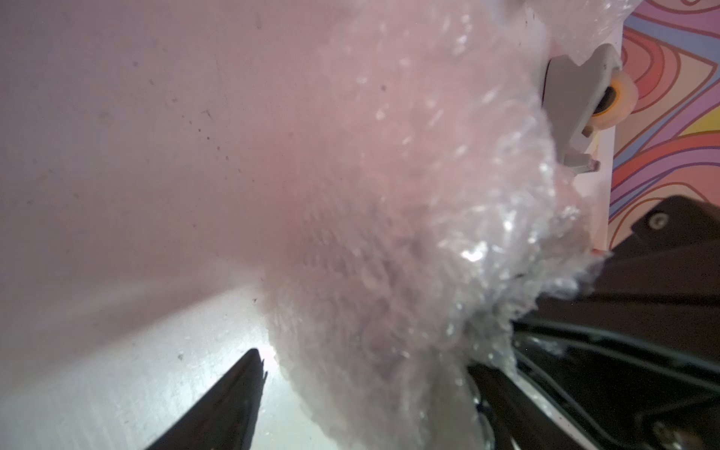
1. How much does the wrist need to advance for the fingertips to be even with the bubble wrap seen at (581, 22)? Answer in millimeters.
around 160 mm
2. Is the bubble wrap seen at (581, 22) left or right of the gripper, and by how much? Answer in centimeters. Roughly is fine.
16 cm to the right
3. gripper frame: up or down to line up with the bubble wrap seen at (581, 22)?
up
